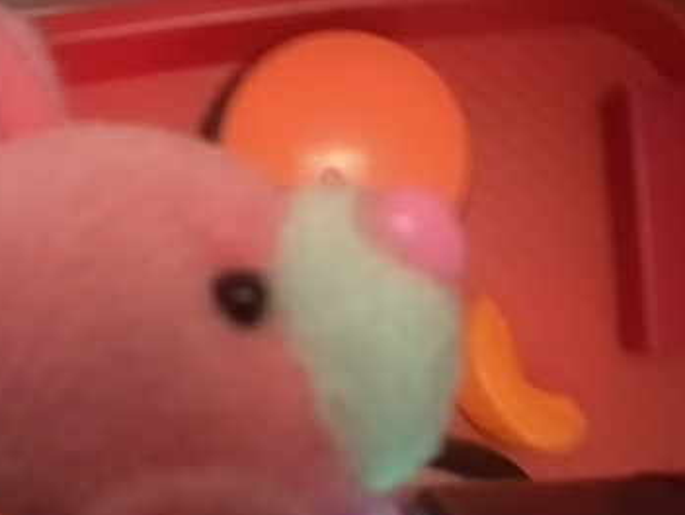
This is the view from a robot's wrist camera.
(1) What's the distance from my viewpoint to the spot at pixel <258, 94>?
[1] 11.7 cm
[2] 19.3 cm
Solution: 2
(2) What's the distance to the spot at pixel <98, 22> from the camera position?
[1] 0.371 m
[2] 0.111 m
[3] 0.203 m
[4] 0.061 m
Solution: 3
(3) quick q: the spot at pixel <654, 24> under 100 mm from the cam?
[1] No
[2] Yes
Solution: 1
